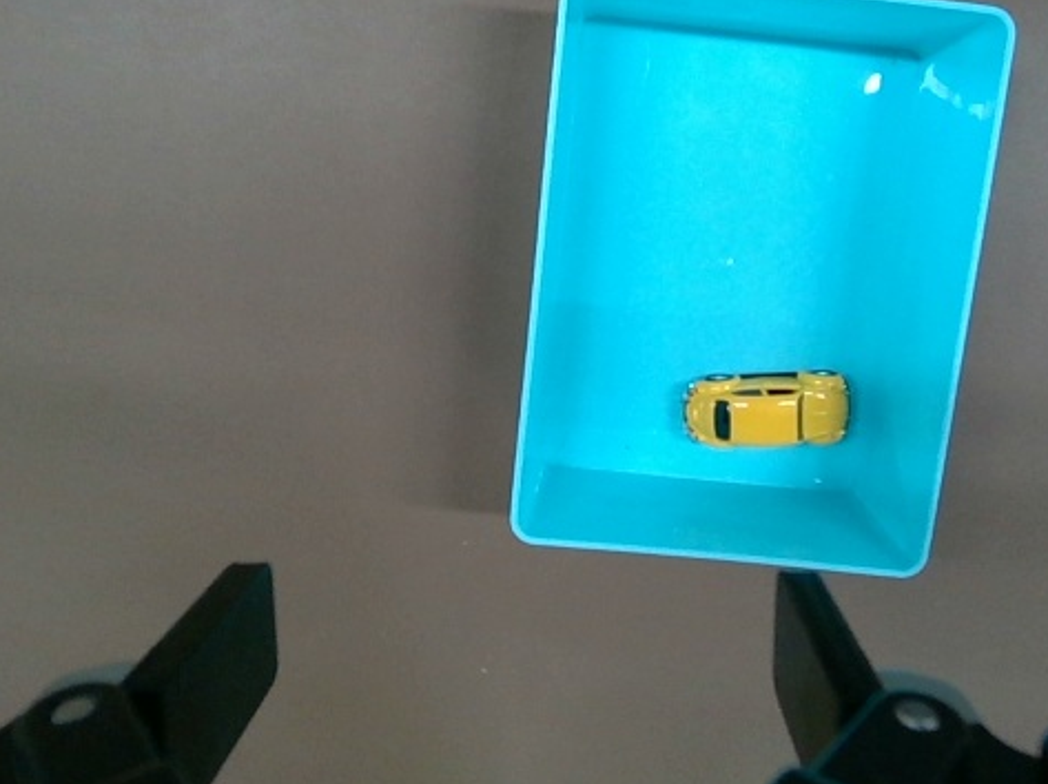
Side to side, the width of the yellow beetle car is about 45 mm.
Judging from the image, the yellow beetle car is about 104 mm long.
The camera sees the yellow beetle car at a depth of 544 mm.
